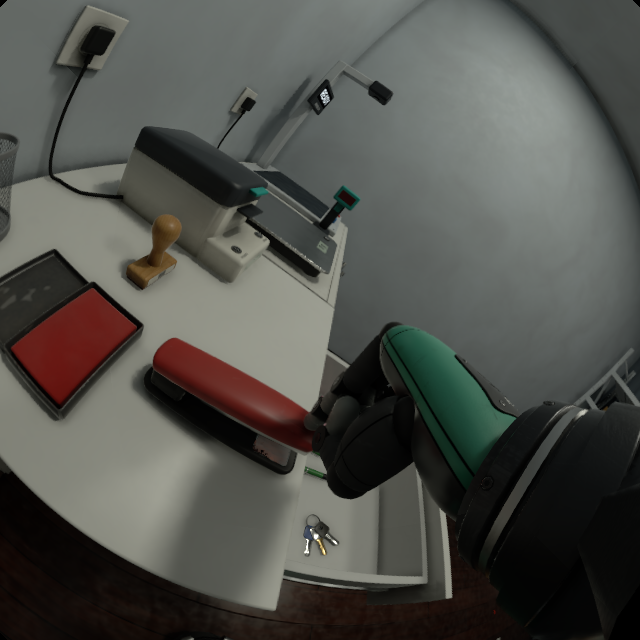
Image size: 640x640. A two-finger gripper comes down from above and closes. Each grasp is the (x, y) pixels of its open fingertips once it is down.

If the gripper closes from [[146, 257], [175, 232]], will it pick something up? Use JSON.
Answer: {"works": true}

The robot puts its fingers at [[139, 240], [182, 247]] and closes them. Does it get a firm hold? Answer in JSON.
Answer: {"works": true}

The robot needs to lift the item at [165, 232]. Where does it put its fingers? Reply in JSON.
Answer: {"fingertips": [[147, 229], [179, 255]]}

